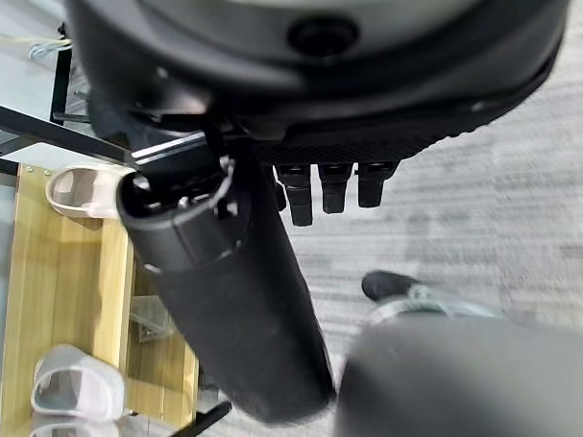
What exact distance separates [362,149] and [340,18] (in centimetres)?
3.3

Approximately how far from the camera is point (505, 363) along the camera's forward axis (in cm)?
14.4

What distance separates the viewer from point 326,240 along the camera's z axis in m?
0.651

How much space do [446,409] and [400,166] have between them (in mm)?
542

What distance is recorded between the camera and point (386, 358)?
144mm

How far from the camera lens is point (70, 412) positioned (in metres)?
0.486

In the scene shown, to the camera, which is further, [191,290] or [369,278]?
[369,278]

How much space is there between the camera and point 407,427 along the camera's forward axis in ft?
0.378

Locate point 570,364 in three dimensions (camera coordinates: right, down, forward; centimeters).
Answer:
(14.6, 7.6, 14.5)

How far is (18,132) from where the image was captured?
41.2cm

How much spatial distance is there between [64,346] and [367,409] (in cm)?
66.5

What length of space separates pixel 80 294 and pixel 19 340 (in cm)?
14.3

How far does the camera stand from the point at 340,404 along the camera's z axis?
0.134 metres

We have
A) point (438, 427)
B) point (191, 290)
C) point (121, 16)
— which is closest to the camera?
point (121, 16)

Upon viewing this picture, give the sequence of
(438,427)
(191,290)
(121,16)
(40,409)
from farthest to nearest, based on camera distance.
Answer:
(40,409)
(438,427)
(191,290)
(121,16)

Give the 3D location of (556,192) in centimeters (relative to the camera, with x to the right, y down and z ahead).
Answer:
(45.0, -4.4, 48.9)

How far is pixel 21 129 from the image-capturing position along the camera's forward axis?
0.414m

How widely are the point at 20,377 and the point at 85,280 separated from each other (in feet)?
0.736

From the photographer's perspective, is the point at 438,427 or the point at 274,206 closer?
the point at 274,206

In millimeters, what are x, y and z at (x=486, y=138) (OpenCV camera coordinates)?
(364, -149, 545)

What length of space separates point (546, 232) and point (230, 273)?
61.2 centimetres

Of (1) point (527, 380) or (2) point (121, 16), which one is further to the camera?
(1) point (527, 380)

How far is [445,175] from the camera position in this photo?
0.564 meters
